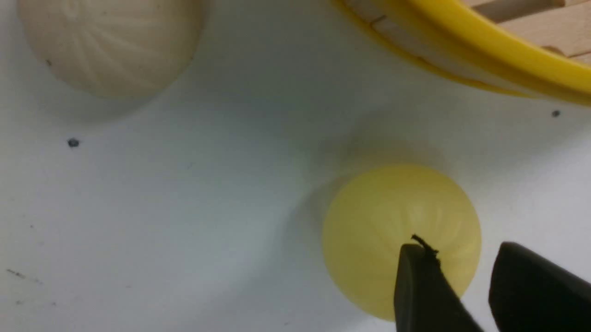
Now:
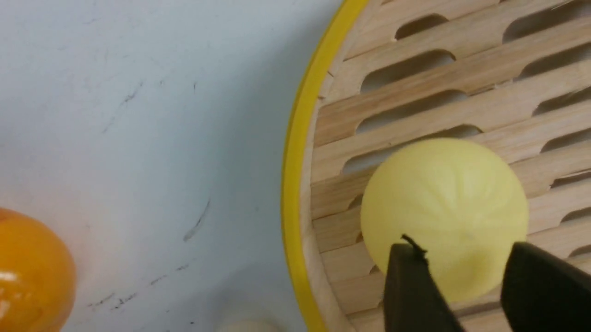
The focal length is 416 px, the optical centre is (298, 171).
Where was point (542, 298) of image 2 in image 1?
on the gripper
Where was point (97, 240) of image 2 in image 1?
out of view
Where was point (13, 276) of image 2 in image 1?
out of view
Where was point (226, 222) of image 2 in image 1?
out of view
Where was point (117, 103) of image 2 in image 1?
out of view
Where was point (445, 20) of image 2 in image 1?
out of view
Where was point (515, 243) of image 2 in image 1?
on the gripper
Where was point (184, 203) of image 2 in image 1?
out of view
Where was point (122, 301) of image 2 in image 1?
out of view
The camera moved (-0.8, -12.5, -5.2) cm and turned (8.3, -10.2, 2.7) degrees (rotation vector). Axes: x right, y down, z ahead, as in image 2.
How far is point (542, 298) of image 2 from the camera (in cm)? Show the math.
Same point in image 1: it moves with the camera, so can't triangulate
Depth by eye ≈ 9.5 cm
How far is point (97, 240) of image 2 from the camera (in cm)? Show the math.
Same point in image 1: out of view, so can't triangulate
Depth by eye ≈ 20.7 cm
